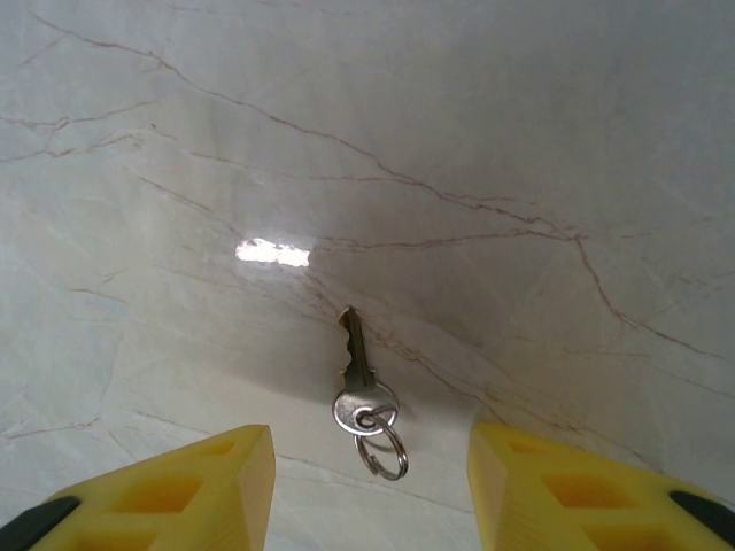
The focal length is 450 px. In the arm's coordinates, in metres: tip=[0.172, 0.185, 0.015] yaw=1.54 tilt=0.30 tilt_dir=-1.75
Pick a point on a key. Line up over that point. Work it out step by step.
Key: pixel (357, 370)
Where the gripper would land: (379, 422)
Error right in the picture ≈ -0.004 m
Error up in the picture ≈ 0.014 m
Picture right, in the arm's axes = (cos(yaw), sin(yaw)) = (cos(1.54), sin(1.54)) = (0.031, 1.000)
Picture up, in the arm's axes = (-sin(yaw), cos(yaw)) = (-1.000, 0.031)
Move = error right * picture right + error up * picture up = -0.004 * (0.031, 1.000) + 0.014 * (-1.000, 0.031) = (-0.014, -0.004) m
Target = tip + move = (0.172, 0.185) + (-0.014, -0.004) = (0.158, 0.181) m
Distance to move = sqrt((-0.014)^2 + (-0.004)^2) = 0.015 m
Lined up before moving (within 0.02 m)? 0.015 < 0.02, so yes
